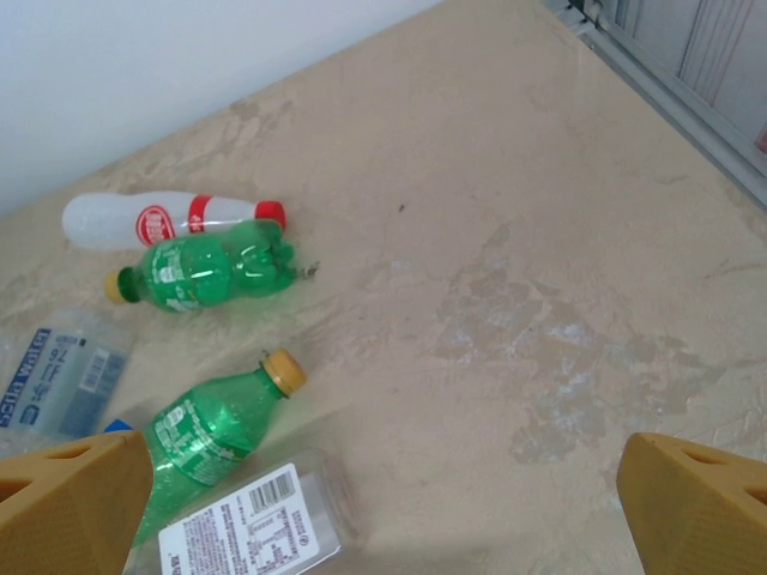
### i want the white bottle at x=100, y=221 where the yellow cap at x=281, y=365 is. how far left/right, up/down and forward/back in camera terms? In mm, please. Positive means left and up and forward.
(-190, -111, -117)

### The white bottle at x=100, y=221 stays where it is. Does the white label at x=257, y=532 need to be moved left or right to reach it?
left

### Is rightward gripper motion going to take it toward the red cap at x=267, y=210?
No.

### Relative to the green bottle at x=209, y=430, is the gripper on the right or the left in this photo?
right

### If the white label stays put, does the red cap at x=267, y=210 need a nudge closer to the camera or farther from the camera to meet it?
closer

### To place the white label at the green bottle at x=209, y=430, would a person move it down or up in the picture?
up

